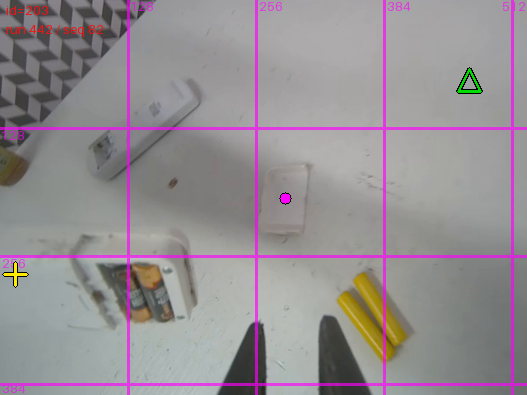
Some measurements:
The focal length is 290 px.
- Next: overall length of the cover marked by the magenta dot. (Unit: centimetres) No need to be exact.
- 6 cm.
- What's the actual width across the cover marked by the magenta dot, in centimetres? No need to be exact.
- 4 cm.
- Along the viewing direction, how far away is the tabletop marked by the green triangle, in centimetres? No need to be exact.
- 25 cm.
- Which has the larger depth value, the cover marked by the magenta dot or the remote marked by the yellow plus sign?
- The cover.
